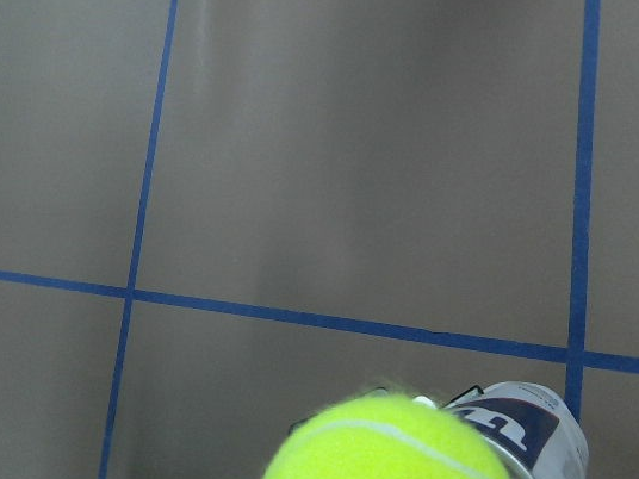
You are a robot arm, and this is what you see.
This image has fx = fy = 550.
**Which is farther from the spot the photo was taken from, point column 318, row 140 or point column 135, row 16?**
point column 135, row 16

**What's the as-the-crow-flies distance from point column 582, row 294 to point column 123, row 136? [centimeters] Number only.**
46.2

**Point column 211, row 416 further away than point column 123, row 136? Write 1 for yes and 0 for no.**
0

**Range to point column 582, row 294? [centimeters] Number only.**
35.8

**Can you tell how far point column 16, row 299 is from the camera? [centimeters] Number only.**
62.4

